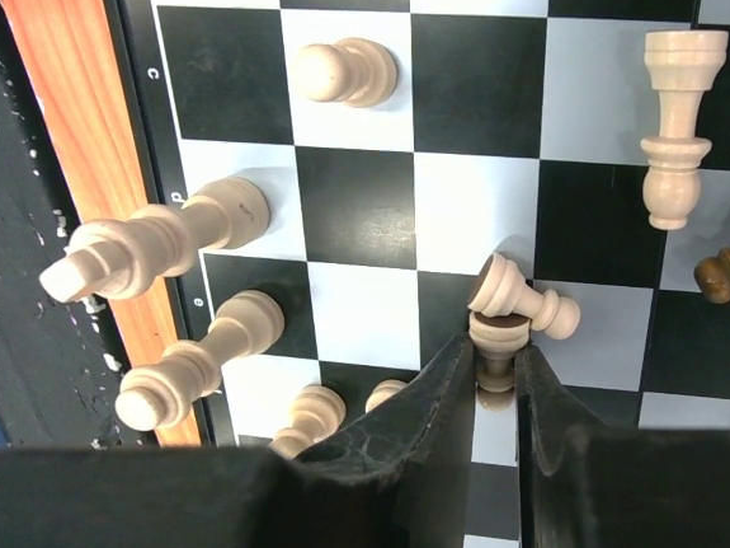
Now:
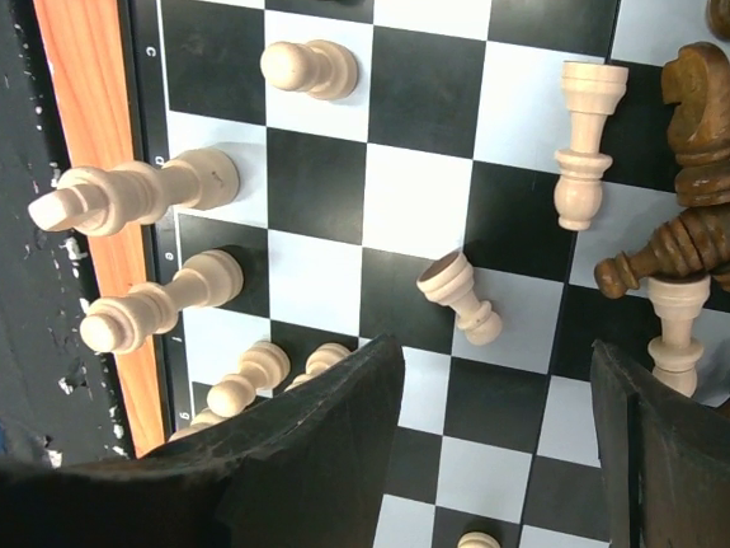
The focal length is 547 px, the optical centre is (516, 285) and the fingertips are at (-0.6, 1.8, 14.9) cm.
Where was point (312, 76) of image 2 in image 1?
[352, 82]
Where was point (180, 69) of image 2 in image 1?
[189, 90]
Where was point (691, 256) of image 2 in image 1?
out of view
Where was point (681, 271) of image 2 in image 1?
out of view
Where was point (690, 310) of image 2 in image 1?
out of view
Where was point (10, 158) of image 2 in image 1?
[9, 209]
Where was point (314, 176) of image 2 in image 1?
[355, 196]
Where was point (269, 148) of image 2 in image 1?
[300, 169]
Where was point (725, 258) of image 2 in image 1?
out of view
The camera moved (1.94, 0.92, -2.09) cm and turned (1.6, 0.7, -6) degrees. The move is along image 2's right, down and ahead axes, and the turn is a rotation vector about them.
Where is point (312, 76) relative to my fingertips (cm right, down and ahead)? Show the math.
In image 1: (352, 82)
Lens distortion: small
Without the rotation = (352, 82) rotated by (-1.6, -0.7, 6) degrees = (368, 82)
Disparity in x = 368 - 312 = 56 px
Pixels from centre = 368 - 516 = -148 px
Depth = (focal length × move right - pixels from centre × move ahead) / disparity = (547 × 1.94 - (-148) × (-2.09)) / 56 = (1061.18 - 309.32) / 56 = 751.86 / 56 = 13.4 cm
Right of the camera = (x - centre x) × depth / focal length = (312 - 516) × 13.4 / 547 = -5.0 cm
Down from the camera = (y - centre y) × depth / focal length = (76 - 285) × 13.4 / 547 = -5.1 cm
From the fingertips = (right, down, depth) - fingertips = (-5.0, -5.1, 13.4) - (-0.6, 1.8, 14.9) = (-4.4, -6.9, -1.5) cm
Would the fingertips close on that exact spot? no
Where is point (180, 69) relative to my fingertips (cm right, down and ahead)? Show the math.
In image 1: (189, 90)
Lens distortion: small
Without the rotation = (189, 90) rotated by (-1.6, -0.7, 6) degrees = (205, 73)
Disparity in x = 205 - 180 = 25 px
Pixels from centre = 205 - 516 = -311 px
Depth = (focal length × move right - pixels from centre × move ahead) / disparity = (547 × 1.94 - (-311) × (-2.09)) / 25 = (1061.18 - 649.99) / 25 = 411.19 / 25 = 16.4 cm
Right of the camera ≈ -10.2 cm
Down from the camera ≈ -6.6 cm
From the fingertips = (right, down, depth) - fingertips = (-10.2, -6.6, 16.4) - (-0.6, 1.8, 14.9) = (-9.6, -8.4, 1.5) cm
Would the fingertips close on that exact spot? no
